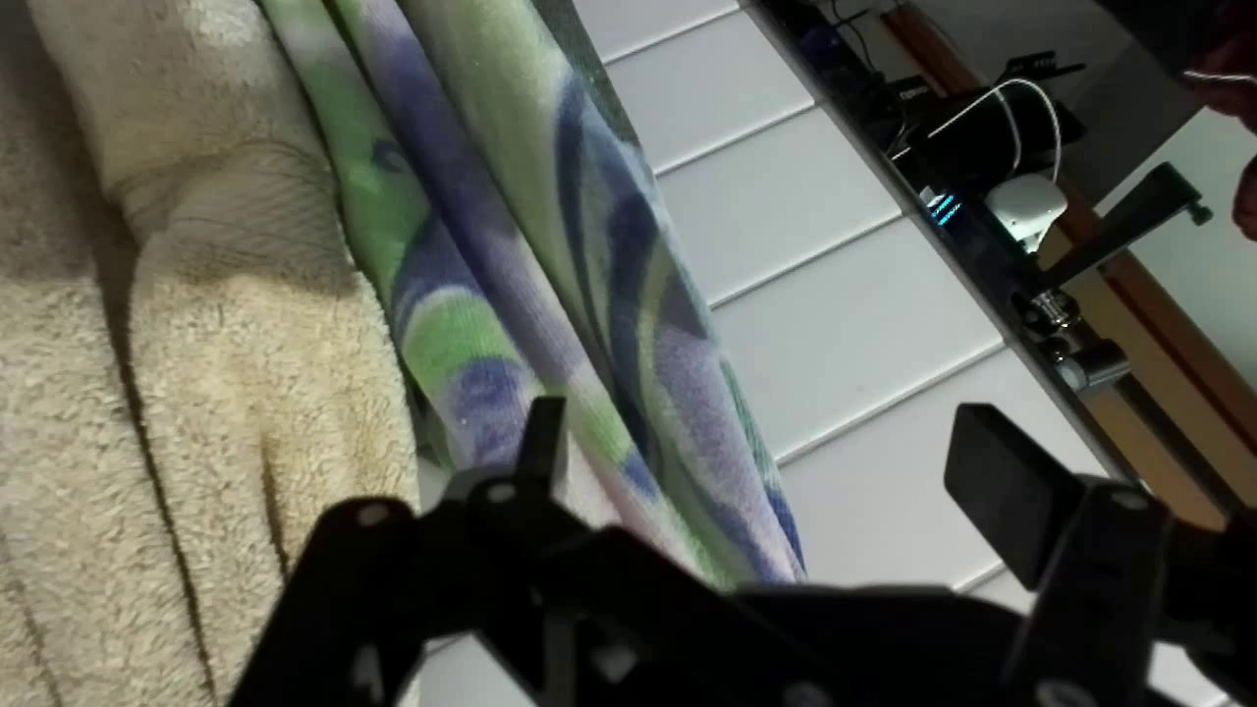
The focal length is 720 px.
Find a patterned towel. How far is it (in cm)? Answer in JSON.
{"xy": [628, 294], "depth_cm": 20.2}
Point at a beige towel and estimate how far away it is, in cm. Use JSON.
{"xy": [255, 392], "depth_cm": 20.4}
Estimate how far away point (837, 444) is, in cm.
30.4
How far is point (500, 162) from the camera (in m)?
0.228
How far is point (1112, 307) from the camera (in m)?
1.978
